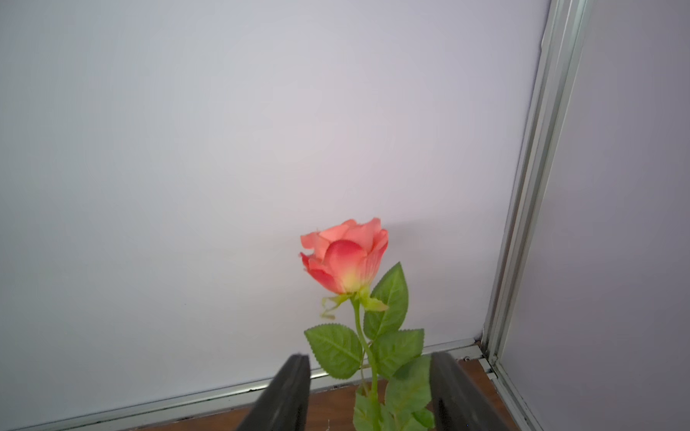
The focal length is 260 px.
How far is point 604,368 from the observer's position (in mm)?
296

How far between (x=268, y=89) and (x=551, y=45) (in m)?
0.335

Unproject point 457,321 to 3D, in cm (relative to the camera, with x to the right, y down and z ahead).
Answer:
(21.1, 18.5, 47.0)

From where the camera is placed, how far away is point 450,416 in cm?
6.3

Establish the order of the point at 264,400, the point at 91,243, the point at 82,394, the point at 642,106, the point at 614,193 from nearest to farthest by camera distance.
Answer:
the point at 264,400 < the point at 642,106 < the point at 614,193 < the point at 91,243 < the point at 82,394

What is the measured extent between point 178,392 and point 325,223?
0.409m

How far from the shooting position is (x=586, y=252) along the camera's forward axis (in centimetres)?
30.4

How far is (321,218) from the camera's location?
1.188ft

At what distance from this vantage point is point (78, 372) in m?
0.430

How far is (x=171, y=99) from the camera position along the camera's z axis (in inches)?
11.45

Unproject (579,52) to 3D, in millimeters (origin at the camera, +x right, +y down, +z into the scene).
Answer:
(270, -175, 286)

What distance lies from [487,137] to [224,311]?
17.79 inches

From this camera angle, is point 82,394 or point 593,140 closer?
point 593,140

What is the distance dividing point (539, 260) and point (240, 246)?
43.8cm

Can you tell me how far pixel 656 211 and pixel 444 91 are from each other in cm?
23.8

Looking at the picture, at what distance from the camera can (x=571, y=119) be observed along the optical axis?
306mm

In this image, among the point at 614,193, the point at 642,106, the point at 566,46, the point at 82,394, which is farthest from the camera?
the point at 82,394

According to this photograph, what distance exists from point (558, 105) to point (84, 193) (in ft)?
1.914

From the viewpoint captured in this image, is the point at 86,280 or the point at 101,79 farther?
the point at 86,280

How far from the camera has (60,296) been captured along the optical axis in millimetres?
374

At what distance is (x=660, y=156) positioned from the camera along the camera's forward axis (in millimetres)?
224

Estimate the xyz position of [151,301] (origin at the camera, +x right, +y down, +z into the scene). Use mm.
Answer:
(-282, 119, 389)

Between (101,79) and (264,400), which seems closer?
(264,400)
